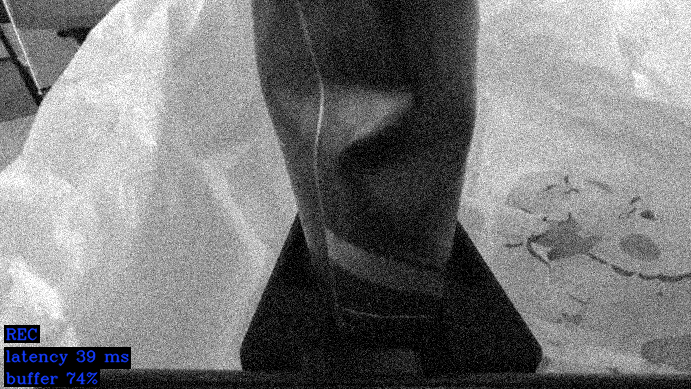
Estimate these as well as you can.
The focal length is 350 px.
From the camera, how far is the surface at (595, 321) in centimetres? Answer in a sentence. The surface at (595, 321) appears at a camera distance of 15.8cm.
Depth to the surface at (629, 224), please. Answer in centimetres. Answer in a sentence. The surface at (629, 224) has a depth from the camera of 18.9cm.
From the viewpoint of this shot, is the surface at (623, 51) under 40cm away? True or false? True.
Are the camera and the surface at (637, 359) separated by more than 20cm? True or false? False.
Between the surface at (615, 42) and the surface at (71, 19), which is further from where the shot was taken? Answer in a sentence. Of the two, the surface at (71, 19) and the surface at (615, 42), the farther is the surface at (71, 19).
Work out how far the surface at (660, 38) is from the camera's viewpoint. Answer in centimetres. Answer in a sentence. The surface at (660, 38) sits 15.4cm from the camera.
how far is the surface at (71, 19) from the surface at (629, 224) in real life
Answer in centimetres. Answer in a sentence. A string stretched from the surface at (629, 224) to the surface at (71, 19) would measure 75.5cm.
